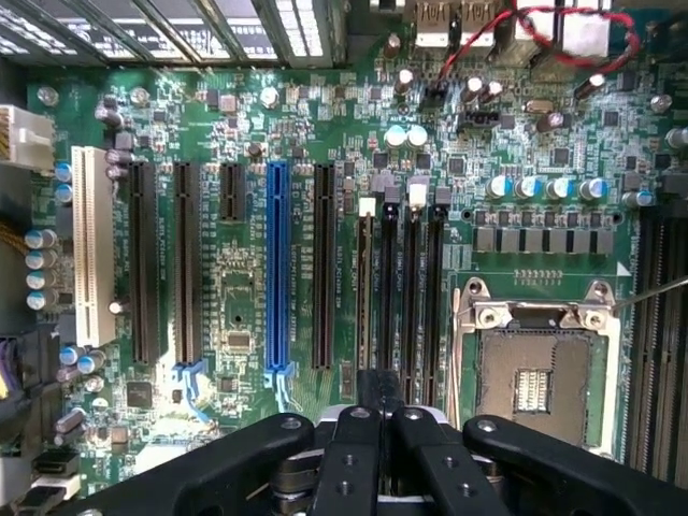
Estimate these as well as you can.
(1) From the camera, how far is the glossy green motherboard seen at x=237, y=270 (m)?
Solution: 0.190 m
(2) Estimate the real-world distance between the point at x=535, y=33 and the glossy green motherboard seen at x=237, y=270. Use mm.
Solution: 151 mm
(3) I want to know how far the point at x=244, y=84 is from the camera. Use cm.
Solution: 18.4 cm
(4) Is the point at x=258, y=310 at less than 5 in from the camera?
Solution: no
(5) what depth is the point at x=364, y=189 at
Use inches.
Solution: 7.3 in
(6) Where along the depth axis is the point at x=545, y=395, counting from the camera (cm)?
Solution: 19.0 cm
